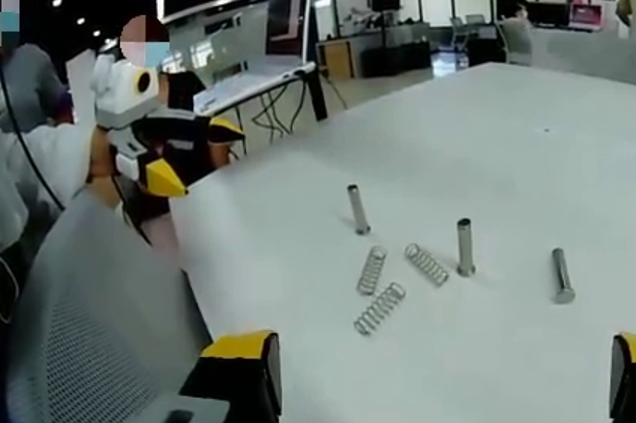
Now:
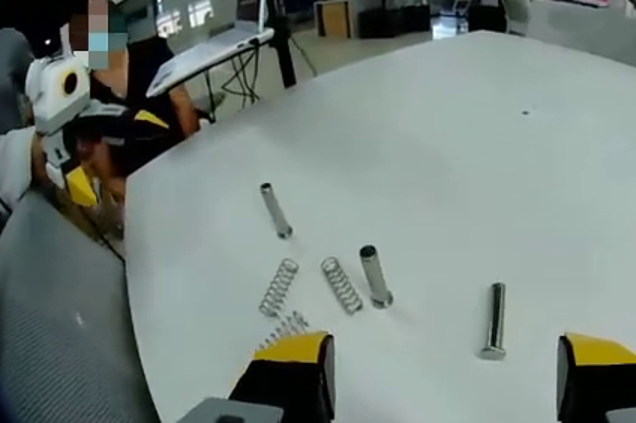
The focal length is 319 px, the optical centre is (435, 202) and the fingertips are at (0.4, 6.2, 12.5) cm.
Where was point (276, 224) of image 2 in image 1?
[356, 222]
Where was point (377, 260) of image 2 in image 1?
[469, 231]
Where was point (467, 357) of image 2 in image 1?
[543, 304]
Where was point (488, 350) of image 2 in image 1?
[560, 293]
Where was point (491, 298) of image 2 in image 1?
[553, 259]
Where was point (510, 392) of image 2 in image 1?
[581, 328]
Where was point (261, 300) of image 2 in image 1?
[356, 283]
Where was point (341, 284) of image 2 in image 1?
[426, 263]
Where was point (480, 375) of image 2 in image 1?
[555, 317]
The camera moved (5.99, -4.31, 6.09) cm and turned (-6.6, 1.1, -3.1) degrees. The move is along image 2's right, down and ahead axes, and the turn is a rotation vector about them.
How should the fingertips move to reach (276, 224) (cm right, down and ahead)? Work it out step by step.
Match in image 1: (356, 222)
Lens distortion: too large to triangulate
Depth ≈ 27.3 cm
Right of the camera ≈ -14.9 cm
Down from the camera ≈ 2.0 cm
Offset = (right, down, depth) - fingertips = (-14.9, 2.0, 27.3) - (0.4, 6.2, 12.5) = (-15.3, -4.2, 14.8) cm
Would closing now pinch that exact spot? no
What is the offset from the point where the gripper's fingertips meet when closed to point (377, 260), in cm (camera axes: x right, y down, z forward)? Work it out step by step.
Match in image 1: (469, 231)
Lens distortion: small
With the camera's turn undone = (469, 231) rotated by (6.6, -1.1, 3.1) degrees = (462, 196)
Parallax in x = 462 - 377 = 85 px
Pixels from centre = 462 - 435 = 27 px
Depth = (focal length * move right - pixels from centre * move ahead) / parallax = (319 * 5.99 - 27 * 6.09) / 85 = (1910.81 - 164.43) / 85 = 1746.38 / 85 = 20.5 cm
Right of the camera = (x - centre x) * depth / focal length = (377 - 435) * 20.5 / 319 = -3.7 cm
Down from the camera = (y - centre y) * depth / focal length = (260 - 202) * 20.5 / 319 = 3.7 cm
Offset = (right, down, depth) - fingertips = (-3.7, 3.7, 20.5) - (0.4, 6.2, 12.5) = (-4.1, -2.5, 8.0) cm
Would closing now pinch that exact spot? no
